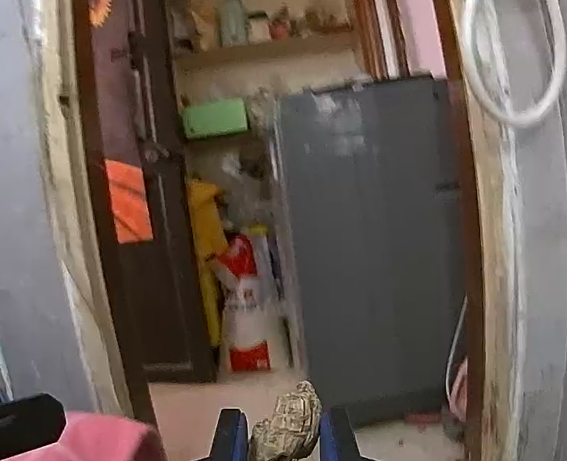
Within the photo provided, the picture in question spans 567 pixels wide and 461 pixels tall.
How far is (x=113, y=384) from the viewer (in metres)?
0.780

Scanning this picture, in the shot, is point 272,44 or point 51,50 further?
point 272,44

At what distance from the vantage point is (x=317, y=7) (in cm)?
198.1

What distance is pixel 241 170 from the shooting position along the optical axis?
5.625 feet

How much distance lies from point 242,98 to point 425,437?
4.589 ft

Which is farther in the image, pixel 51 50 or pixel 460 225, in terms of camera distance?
pixel 460 225

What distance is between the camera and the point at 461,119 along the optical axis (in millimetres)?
799

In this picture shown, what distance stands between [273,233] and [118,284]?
0.939 meters

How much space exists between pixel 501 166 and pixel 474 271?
8.17 inches

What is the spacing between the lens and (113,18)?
148.2 cm

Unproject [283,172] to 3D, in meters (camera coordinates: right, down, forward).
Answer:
(-0.001, -0.132, 1.084)

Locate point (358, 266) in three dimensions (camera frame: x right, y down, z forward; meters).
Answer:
(0.174, 0.082, 1.114)

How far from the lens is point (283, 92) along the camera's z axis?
2003 millimetres

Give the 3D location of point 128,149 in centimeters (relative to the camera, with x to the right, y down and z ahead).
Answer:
(-51.3, -28.0, 153.5)

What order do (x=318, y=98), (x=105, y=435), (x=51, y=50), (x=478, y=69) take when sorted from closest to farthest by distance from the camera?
1. (x=105, y=435)
2. (x=478, y=69)
3. (x=51, y=50)
4. (x=318, y=98)

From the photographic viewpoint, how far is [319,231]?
1.102 m

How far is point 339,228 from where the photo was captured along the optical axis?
1.104 m

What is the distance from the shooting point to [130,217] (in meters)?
1.548

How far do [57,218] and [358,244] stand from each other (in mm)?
664

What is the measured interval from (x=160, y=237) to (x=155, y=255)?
0.063 meters

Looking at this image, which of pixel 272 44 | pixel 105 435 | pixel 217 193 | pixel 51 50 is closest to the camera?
pixel 105 435

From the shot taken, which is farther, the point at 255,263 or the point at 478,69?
the point at 255,263

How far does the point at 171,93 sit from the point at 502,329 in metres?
1.272
